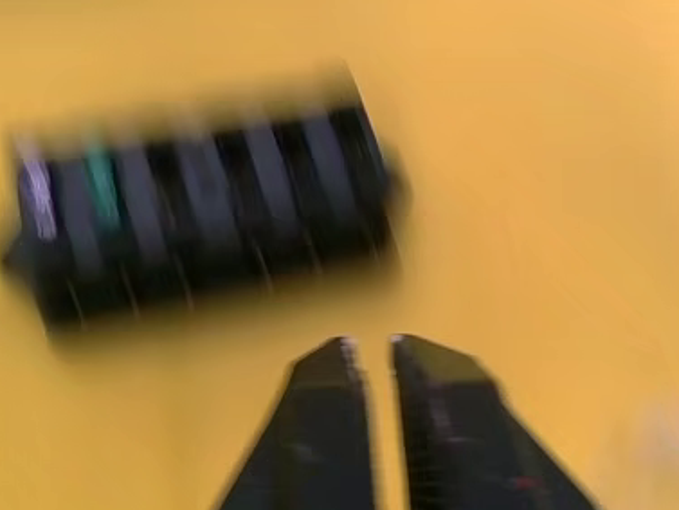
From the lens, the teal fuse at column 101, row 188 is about 16.1 centimetres away.
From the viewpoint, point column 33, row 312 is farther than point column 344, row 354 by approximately 7.4 centimetres.
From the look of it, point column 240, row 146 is 17.3 centimetres from the camera.
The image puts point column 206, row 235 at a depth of 16.1 centimetres.
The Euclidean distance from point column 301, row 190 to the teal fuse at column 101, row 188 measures 4.6 centimetres.
